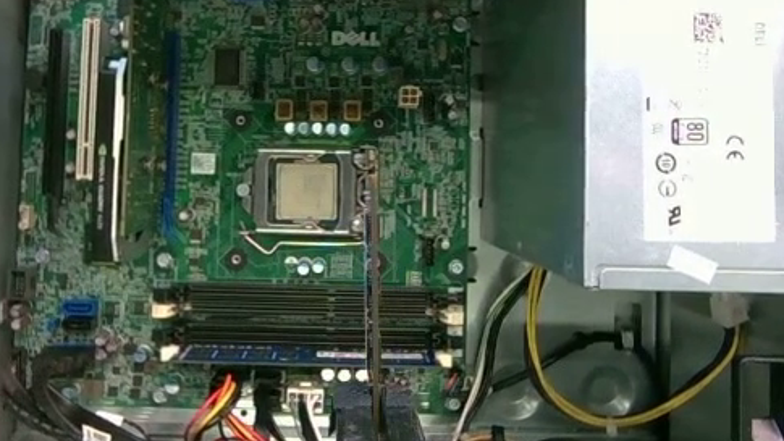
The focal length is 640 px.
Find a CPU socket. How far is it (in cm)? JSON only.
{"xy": [304, 189], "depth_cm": 34.2}
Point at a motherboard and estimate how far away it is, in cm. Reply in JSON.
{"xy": [210, 125], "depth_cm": 34.9}
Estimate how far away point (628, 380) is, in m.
0.351
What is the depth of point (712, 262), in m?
0.205
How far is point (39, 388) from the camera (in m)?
0.289
